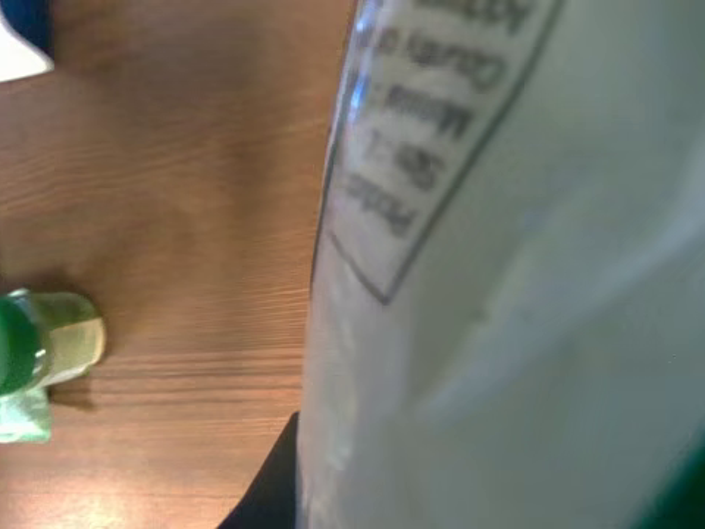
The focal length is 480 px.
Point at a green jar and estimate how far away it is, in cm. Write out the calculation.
Pixel: (21, 340)
Endpoints: (11, 294), (30, 387)
Apparent span = sqrt((30 - 11)^2 + (387 - 294)^2) = 95 px
True span ≈ 6.7 cm
Distance = focal length * true span / apparent span = 480 * 6.7 / 95 = 33.9 cm
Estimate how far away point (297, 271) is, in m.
0.332
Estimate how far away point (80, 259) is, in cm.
38.8
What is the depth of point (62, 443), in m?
0.388
